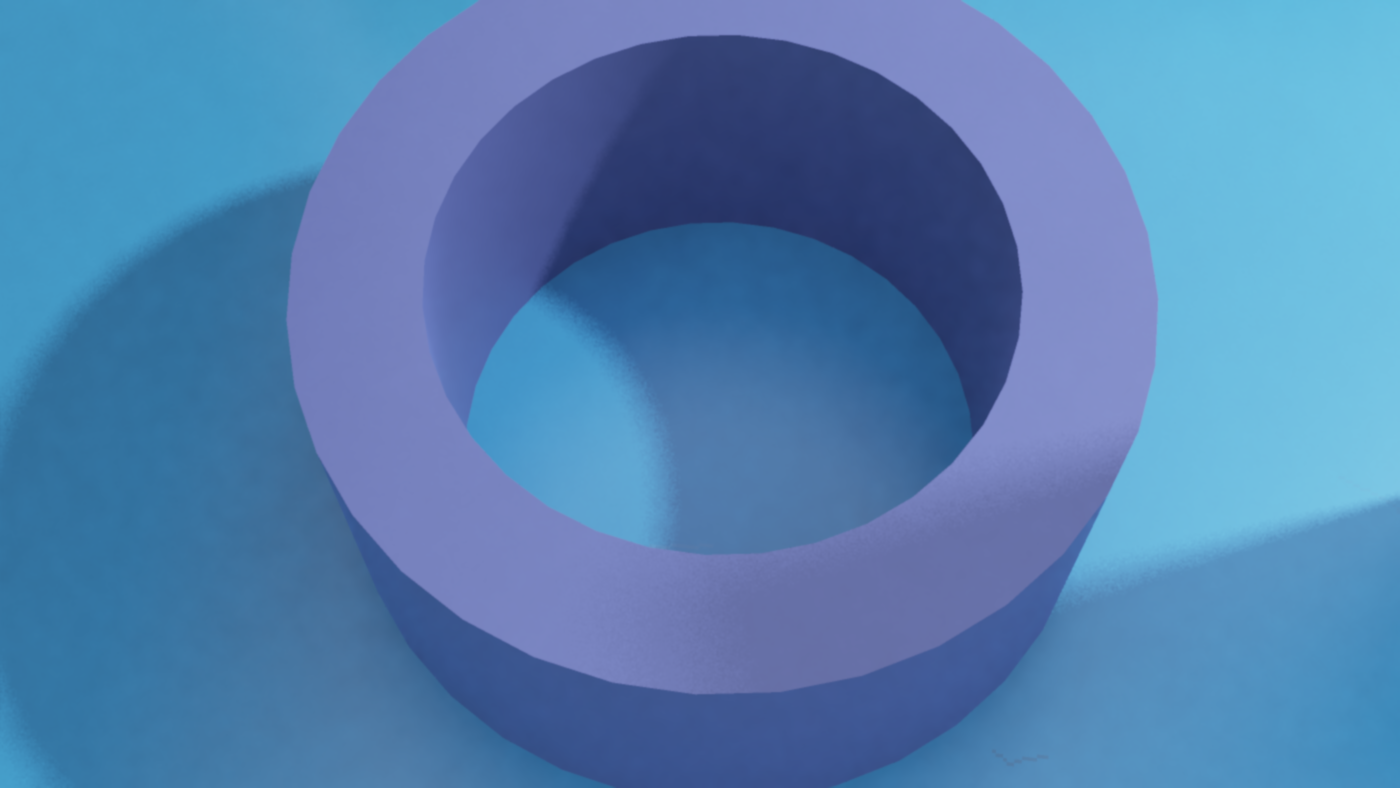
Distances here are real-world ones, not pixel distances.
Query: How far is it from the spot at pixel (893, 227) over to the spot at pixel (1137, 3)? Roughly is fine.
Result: 7cm.
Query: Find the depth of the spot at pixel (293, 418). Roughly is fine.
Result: 28cm.
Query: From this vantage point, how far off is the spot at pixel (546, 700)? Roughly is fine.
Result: 23cm.
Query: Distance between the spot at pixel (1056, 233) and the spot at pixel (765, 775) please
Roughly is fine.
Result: 8cm.
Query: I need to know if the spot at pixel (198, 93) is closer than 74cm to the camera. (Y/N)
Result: Y.
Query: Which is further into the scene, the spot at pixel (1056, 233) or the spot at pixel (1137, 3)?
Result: The spot at pixel (1137, 3).
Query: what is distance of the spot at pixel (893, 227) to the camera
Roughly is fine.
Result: 28cm.
